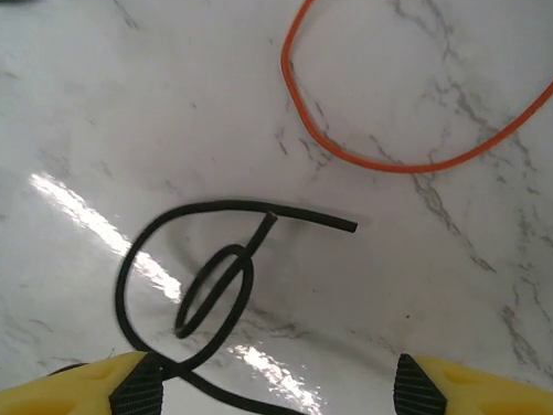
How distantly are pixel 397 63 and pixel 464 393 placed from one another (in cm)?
7.5

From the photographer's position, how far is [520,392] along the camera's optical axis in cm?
7.2

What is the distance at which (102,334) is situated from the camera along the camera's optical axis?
0.126 metres

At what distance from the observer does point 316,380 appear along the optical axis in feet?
0.396

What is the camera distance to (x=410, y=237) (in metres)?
0.113

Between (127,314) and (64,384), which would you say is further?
(127,314)

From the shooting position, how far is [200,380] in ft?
0.408

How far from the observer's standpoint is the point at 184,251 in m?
0.120

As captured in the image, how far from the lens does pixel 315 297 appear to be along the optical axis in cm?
11.7

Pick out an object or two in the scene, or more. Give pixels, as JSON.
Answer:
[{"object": "thin orange wire", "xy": [408, 169]}, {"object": "thin black curled cable", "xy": [221, 204]}]

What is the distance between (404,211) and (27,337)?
0.378ft

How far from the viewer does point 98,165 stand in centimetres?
11.9

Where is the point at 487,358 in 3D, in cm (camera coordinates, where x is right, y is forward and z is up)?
(5.6, 11.4, -4.0)

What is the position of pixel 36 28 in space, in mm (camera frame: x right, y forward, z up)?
(-64, 116, 48)

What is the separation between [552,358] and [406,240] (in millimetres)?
49

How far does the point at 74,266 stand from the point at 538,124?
12.9 cm

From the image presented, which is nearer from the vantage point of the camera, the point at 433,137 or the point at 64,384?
the point at 64,384
